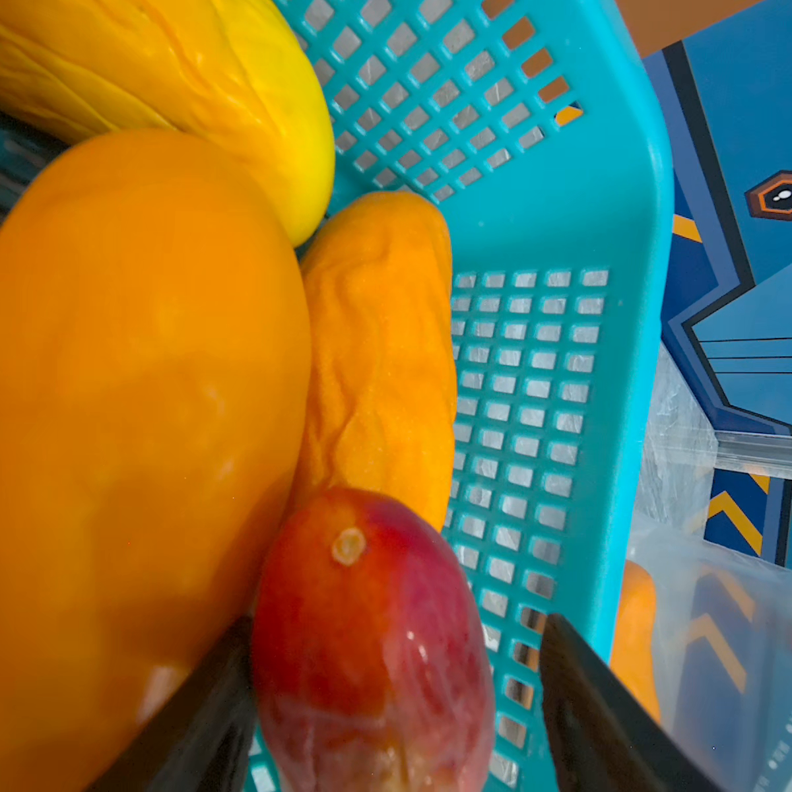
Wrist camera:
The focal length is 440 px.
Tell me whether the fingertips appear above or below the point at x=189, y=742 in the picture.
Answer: The fingertips appear above the point at x=189, y=742 in the picture.
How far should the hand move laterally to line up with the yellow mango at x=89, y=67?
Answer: 6.6 centimetres left, approximately.
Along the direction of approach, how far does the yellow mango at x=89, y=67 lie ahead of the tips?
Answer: About 5.0 centimetres.
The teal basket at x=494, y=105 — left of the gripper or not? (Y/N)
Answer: N
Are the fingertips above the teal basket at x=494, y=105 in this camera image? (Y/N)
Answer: N.
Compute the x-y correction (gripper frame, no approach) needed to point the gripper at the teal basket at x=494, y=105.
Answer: Move the gripper 3.1 centimetres right and 10.0 centimetres up.
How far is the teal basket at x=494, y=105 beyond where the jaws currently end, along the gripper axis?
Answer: 11.3 centimetres more.
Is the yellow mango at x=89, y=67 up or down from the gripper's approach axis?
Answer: The gripper should go up.
